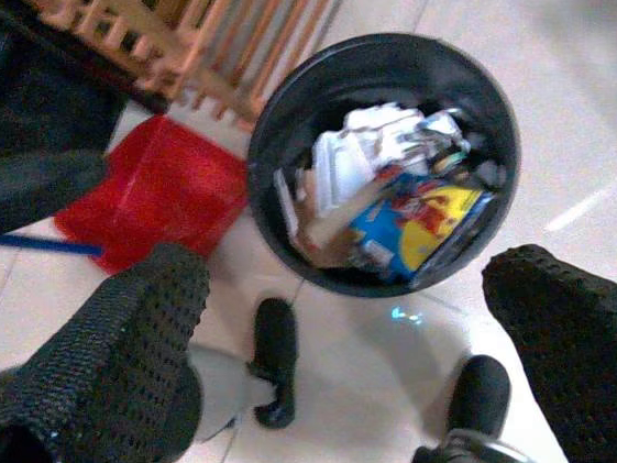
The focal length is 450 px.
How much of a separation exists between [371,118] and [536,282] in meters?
0.464

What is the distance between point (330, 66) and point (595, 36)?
0.397 m

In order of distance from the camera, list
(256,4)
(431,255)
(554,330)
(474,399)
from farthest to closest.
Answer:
(256,4) > (474,399) > (431,255) > (554,330)

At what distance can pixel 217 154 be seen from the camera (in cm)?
75.5

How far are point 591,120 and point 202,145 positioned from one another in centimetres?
59.5

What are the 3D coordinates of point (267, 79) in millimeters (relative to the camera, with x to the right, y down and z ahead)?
(-63, -232, 673)

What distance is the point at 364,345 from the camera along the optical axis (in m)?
0.646

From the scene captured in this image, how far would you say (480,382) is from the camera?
585mm

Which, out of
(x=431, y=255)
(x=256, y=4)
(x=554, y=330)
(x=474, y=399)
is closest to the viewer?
(x=554, y=330)

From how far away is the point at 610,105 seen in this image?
1.903ft

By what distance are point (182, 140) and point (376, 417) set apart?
556 mm

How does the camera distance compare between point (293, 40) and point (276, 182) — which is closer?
point (276, 182)

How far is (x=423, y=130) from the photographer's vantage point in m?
0.506

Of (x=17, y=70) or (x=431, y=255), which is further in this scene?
(x=17, y=70)

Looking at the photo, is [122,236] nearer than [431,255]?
No

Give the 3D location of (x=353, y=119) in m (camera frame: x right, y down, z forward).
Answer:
(0.054, -0.135, 0.529)

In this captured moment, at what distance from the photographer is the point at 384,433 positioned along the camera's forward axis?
2.041 ft

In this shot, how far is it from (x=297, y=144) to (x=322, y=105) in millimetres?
57

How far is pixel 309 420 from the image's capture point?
2.160ft

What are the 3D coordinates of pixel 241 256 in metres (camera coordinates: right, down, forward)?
(-0.109, 0.041, 0.721)

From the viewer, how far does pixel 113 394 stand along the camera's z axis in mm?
65

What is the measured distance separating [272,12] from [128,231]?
1.463 feet

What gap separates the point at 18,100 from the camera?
0.666 metres
